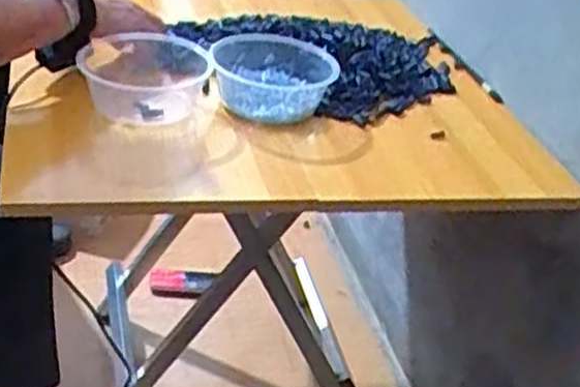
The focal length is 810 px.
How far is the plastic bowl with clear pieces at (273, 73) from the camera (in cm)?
95.0
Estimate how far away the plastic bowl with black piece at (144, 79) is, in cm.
93.0
